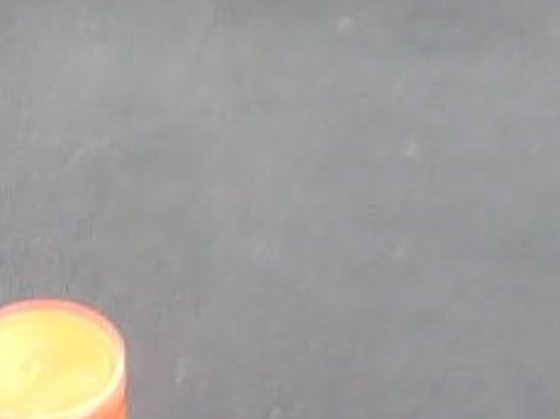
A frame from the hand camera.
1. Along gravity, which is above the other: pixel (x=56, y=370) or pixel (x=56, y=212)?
pixel (x=56, y=370)
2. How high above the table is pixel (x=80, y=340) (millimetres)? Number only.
80
